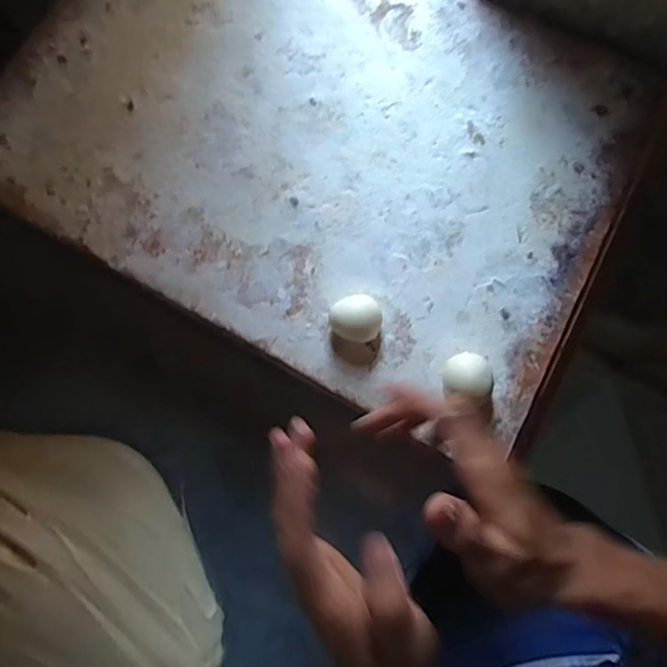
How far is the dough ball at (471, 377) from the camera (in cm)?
39.4
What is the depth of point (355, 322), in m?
0.394
